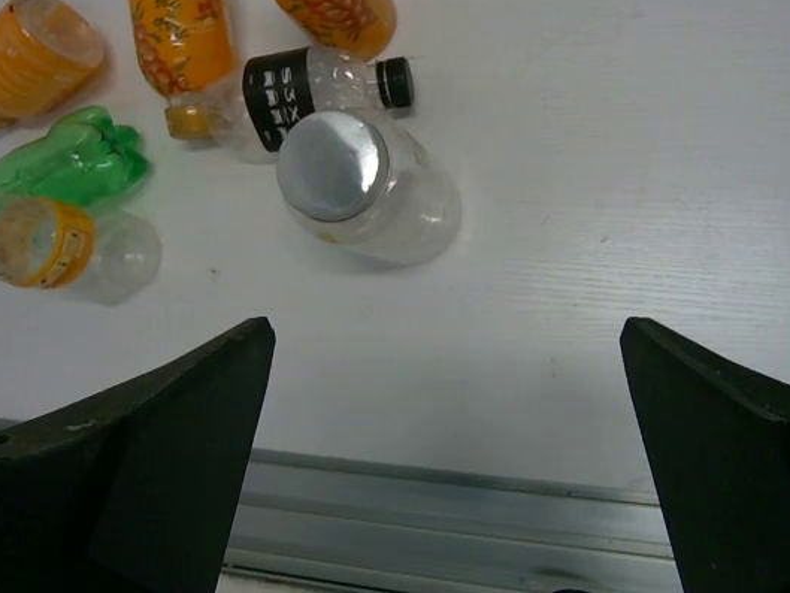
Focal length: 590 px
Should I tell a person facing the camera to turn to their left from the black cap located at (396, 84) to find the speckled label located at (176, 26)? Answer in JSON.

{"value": "no"}

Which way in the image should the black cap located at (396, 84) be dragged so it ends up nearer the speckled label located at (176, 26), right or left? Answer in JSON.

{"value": "left"}

